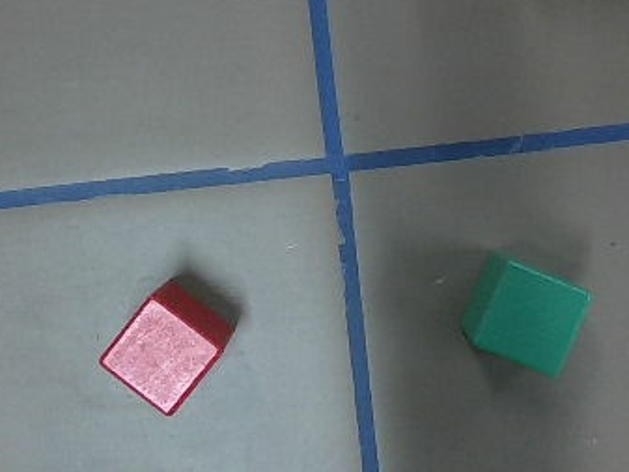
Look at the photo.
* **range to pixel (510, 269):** 18 inches.
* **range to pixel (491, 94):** 19 inches.
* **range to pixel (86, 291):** 20 inches.
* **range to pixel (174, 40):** 19 inches.
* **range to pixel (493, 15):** 19 inches.
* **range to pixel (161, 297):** 18 inches.
